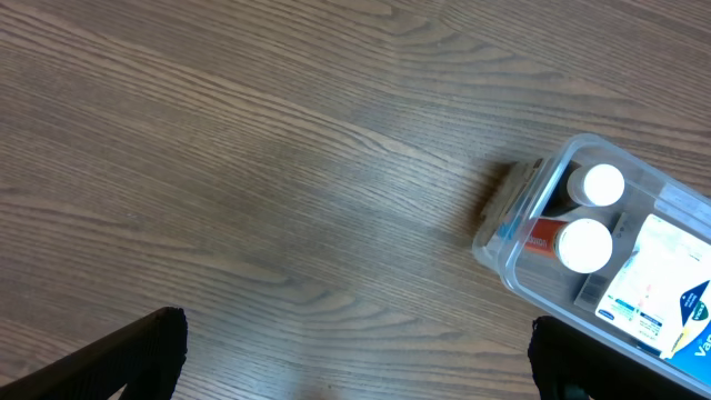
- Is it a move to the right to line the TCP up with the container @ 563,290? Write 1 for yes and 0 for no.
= 1
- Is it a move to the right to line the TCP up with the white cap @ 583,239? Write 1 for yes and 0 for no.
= 1
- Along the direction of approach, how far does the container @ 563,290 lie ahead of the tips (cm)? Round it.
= 22
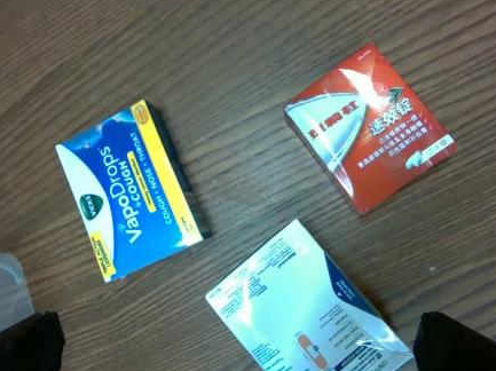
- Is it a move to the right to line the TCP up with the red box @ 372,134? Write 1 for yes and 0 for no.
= 1
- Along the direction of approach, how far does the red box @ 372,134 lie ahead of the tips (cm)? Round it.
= 16
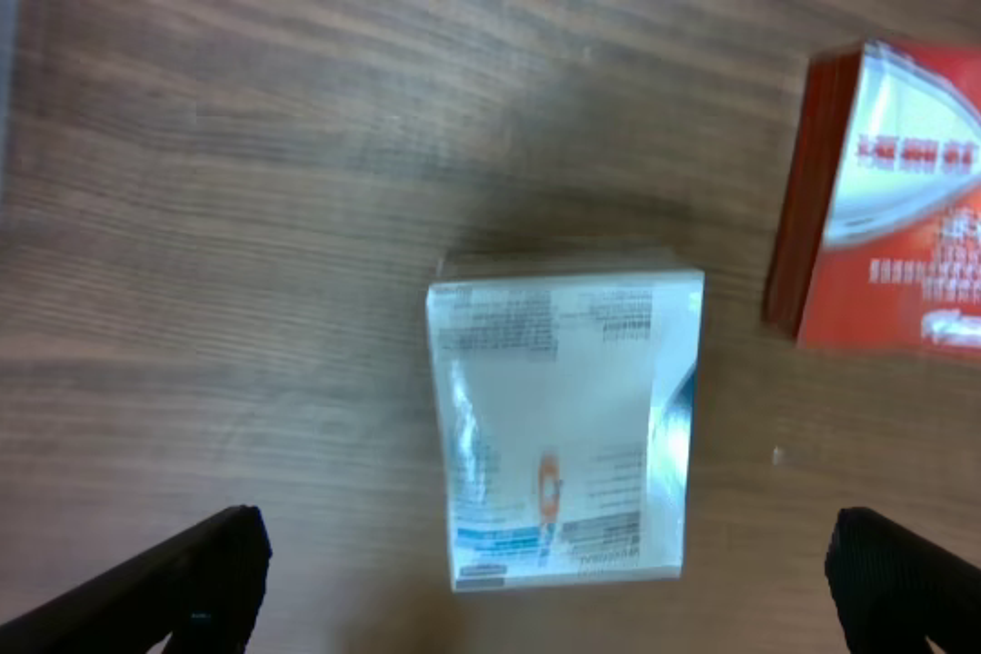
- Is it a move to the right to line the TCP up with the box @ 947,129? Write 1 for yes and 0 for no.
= 1
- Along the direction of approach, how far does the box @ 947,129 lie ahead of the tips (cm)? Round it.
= 10
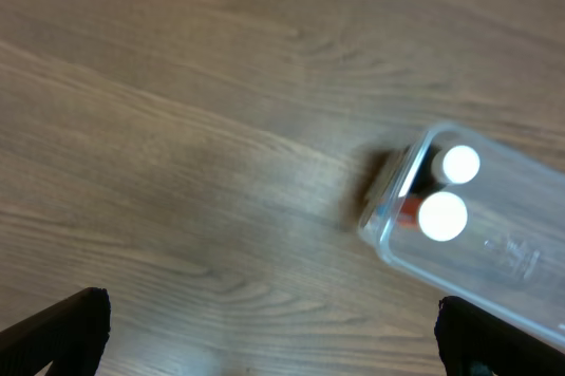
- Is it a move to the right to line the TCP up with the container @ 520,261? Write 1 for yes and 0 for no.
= 1
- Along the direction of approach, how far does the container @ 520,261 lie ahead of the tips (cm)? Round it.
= 25
